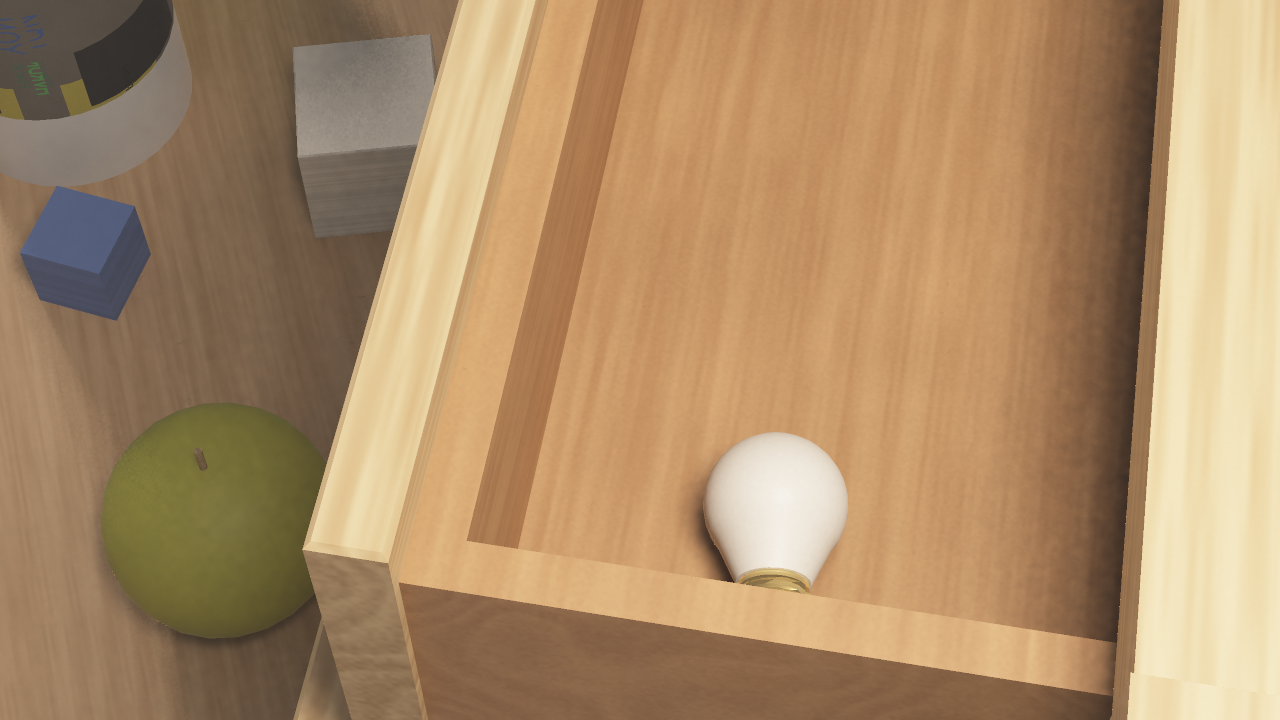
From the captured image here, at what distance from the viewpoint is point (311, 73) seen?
800 mm

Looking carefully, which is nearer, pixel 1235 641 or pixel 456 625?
pixel 1235 641

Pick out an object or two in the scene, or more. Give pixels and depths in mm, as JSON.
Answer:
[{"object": "block", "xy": [86, 252], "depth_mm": 784}, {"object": "bulb", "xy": [775, 510], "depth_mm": 353}]

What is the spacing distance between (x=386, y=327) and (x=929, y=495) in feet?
0.34

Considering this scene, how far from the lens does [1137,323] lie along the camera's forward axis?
1.301ft

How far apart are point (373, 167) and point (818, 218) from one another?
40.5cm

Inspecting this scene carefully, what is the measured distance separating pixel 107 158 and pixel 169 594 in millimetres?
205

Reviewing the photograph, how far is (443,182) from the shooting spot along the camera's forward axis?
34.0cm

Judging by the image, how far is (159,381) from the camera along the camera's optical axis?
792 millimetres

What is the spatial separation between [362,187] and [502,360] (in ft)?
1.56

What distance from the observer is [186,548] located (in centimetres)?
68.8

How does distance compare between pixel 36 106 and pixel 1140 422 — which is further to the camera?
pixel 36 106

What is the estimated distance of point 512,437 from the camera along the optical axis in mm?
350

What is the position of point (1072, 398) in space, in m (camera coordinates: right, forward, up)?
(0.074, 0.389, -0.007)

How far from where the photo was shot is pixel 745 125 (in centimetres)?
42.0

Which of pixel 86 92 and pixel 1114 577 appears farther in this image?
pixel 86 92

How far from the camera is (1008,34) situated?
431mm

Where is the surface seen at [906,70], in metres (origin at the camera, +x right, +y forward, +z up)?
(0.050, 0.426, 0.055)
